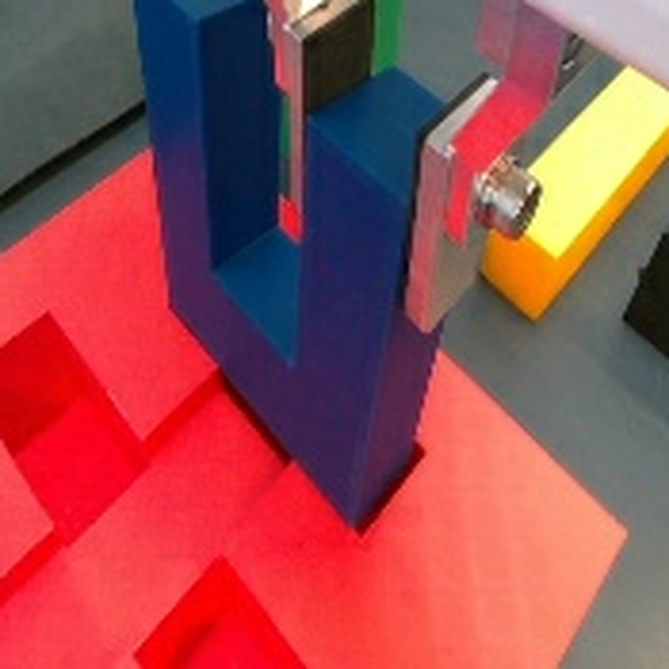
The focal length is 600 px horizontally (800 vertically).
Input: For this image, determine the depth of the spot at pixel <288, 560>.
Output: 190 millimeters
Input: For this image, determine the depth of the spot at pixel <487, 181>.
Output: 114 millimeters
Input: For this image, determine the depth of the spot at pixel <368, 556>.
Output: 191 millimeters
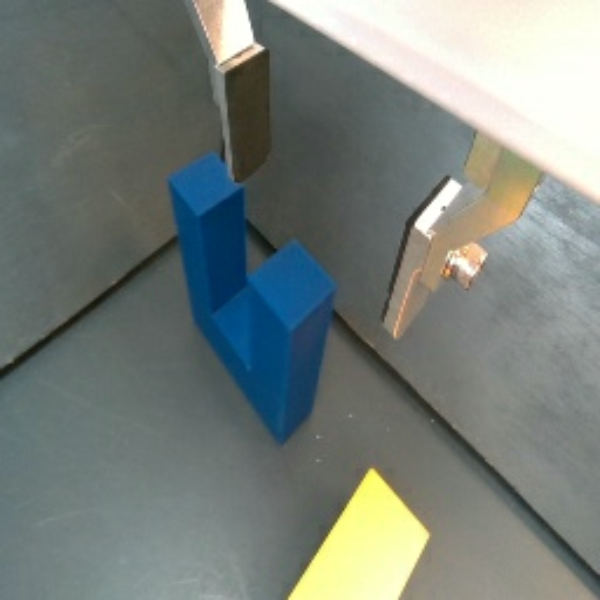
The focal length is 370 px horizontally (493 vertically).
Input: For this image, determine the depth of the spot at pixel <85, 465>.
Output: 223 millimeters
Input: For this image, determine the depth of the spot at pixel <345, 165>.
Output: 281 millimeters
Input: For this image, determine the depth of the spot at pixel <80, 544>.
Output: 203 millimeters
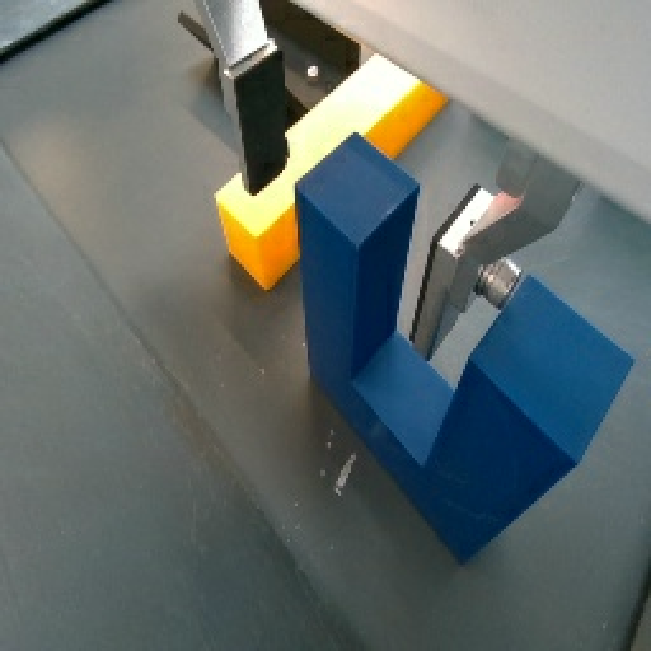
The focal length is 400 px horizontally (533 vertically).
Input: For this image, determine the depth of the spot at pixel <558, 331>.
Output: 104 millimeters
Input: For this image, determine the depth of the spot at pixel <367, 130>.
Output: 245 millimeters
Input: For this image, determine the depth of the spot at pixel <415, 364>.
Output: 175 millimeters
